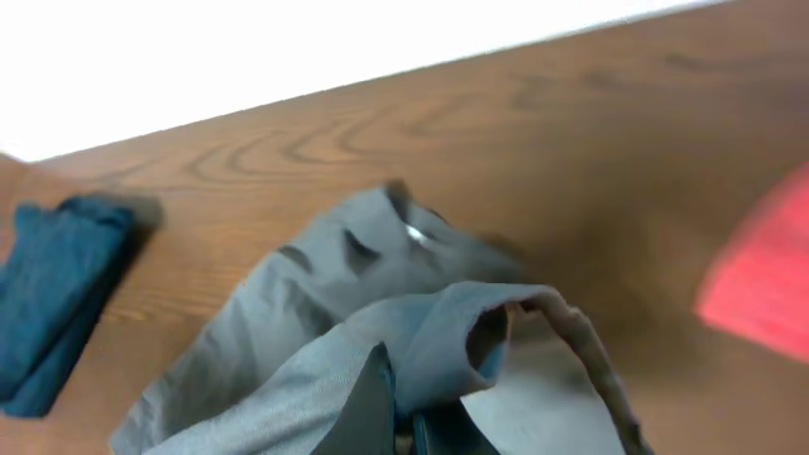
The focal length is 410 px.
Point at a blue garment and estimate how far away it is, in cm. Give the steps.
Position in the image: (60, 273)
Endpoints: (23, 416), (82, 196)
Size in the image = sqrt((82 - 23)^2 + (416 - 196)^2) = 228 px
Physical size ≈ 33.5 cm
Depth = focal length * physical size / size in the image = 410 * 33.5 / 228 = 60.2 cm
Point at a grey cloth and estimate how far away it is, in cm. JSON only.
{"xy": [381, 254], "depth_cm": 47.5}
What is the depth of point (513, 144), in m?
0.473
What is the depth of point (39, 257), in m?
0.627
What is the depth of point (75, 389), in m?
0.594
